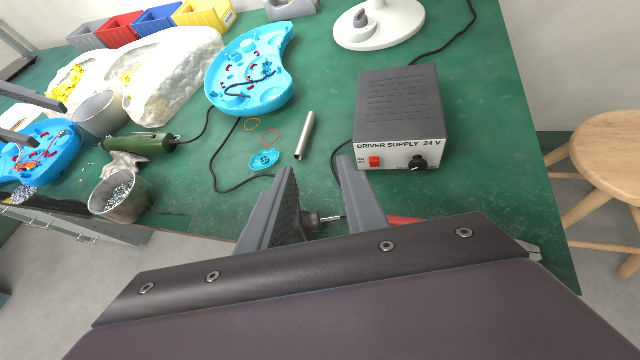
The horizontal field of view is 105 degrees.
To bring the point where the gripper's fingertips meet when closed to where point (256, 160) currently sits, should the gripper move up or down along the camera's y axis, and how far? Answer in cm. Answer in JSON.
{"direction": "up", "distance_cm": 3.1}

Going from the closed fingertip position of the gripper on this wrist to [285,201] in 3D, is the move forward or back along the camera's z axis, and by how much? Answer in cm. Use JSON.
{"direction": "back", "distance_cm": 4.7}

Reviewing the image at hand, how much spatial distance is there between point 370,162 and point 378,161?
11 mm

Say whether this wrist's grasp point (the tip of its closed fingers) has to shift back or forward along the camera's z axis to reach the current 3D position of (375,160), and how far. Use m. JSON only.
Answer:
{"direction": "forward", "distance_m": 0.146}

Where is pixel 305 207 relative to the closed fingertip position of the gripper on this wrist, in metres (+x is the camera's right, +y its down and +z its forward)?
(-0.019, 0.045, 0.180)

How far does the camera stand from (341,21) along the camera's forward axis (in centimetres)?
59.4

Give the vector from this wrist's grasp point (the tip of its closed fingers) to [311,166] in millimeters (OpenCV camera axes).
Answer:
(-12, -19, 219)

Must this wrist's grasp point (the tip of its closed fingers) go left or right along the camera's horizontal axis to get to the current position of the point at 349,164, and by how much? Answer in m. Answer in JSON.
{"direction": "right", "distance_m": 0.021}

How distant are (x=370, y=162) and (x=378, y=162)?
11 millimetres

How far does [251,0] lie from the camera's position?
0.826 m

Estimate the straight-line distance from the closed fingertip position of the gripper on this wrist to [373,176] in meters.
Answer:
0.198

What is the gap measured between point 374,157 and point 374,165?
0.64 inches

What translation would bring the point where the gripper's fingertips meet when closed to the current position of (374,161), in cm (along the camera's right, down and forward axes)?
(7.6, -2.1, 14.7)

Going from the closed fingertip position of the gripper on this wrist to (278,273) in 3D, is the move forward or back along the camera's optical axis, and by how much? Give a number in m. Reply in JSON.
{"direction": "back", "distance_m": 0.119}

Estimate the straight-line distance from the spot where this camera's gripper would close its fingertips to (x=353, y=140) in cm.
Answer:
15.1

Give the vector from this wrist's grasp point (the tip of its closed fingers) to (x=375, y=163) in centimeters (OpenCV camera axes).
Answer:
(7.9, -1.9, 15.3)

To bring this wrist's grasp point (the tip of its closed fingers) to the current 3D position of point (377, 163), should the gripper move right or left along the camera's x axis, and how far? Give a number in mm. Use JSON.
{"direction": "right", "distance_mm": 82}

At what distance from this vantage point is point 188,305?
63 mm

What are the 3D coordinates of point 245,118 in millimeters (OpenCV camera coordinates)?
(-157, -130, 516)

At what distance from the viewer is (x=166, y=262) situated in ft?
4.149
